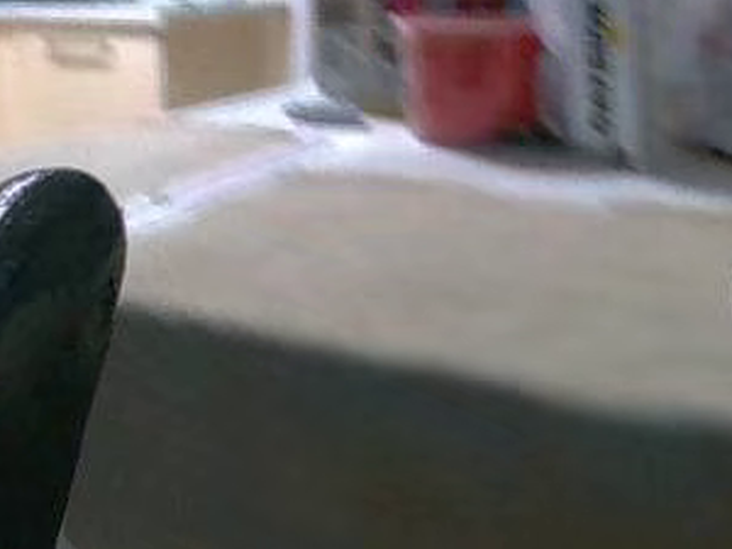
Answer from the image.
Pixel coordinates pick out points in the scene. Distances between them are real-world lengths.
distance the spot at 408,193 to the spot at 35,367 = 0.436 m
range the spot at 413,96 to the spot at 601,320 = 0.348 m
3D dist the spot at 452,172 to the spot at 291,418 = 0.259 m
